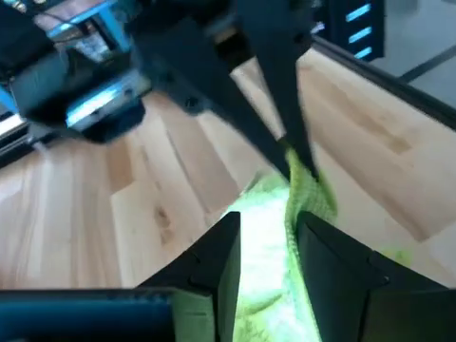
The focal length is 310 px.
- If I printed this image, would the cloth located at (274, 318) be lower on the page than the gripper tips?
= yes
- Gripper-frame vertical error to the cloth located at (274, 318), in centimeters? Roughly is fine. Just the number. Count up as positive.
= -10
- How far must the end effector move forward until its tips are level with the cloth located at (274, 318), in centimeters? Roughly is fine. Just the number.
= 5
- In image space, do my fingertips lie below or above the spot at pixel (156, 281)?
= above
